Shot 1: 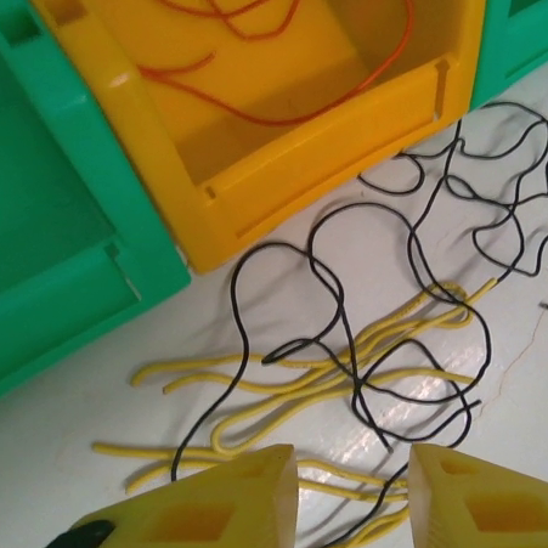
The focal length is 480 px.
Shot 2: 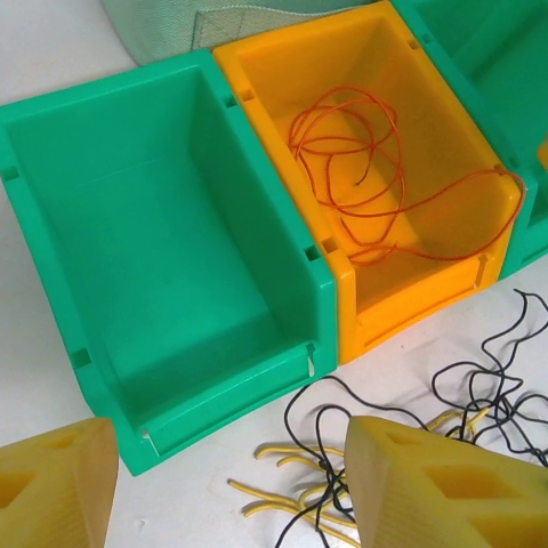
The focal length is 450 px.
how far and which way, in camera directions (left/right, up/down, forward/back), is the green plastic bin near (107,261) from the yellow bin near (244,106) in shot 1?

left by 1.0 inches, down by 2.5 inches, back by 2.2 inches

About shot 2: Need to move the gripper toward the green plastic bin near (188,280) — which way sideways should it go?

left

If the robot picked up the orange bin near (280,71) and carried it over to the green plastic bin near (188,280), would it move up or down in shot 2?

down

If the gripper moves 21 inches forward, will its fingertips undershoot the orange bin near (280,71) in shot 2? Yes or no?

no

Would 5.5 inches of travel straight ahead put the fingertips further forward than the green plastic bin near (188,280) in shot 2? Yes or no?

no

